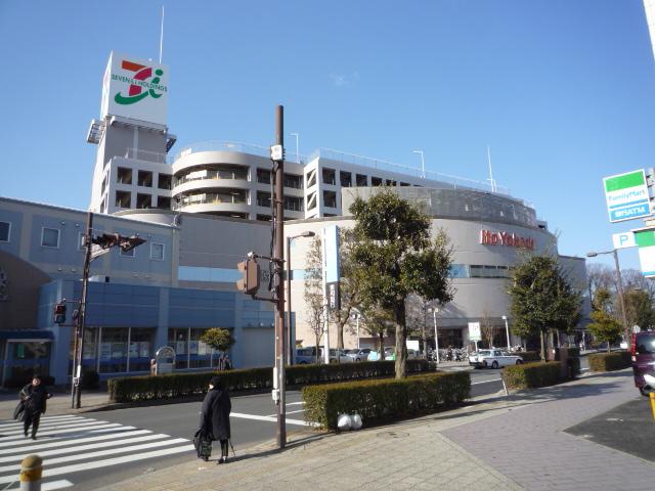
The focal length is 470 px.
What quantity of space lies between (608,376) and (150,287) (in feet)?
84.2

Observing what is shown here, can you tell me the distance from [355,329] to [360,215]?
126ft

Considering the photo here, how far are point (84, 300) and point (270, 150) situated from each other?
40.3 ft

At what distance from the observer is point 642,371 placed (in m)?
14.6

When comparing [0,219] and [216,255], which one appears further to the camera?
[216,255]

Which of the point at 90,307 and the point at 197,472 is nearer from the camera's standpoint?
the point at 197,472

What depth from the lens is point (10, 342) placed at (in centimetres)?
2447

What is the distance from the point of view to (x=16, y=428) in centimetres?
1349

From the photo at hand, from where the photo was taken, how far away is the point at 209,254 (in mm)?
51688

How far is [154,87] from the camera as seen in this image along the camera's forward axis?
69062mm

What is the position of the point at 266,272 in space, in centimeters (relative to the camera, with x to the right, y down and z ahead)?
(-145, 65, 1134)

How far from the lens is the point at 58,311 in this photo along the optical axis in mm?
18359

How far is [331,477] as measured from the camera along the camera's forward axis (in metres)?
7.02

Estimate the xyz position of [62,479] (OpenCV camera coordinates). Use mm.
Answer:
(-4492, 3970, 8062)

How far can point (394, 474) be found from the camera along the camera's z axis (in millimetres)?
7008

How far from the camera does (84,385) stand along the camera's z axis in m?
24.5

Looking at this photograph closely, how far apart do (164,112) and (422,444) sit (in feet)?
227

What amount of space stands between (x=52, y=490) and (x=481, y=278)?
53687 millimetres

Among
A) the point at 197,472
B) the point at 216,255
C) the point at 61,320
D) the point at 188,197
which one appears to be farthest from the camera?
the point at 188,197

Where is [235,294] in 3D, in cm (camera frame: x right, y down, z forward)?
(-652, 346, 3378)

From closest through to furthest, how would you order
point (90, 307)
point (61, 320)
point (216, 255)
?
point (61, 320), point (90, 307), point (216, 255)

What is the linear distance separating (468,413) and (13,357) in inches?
917
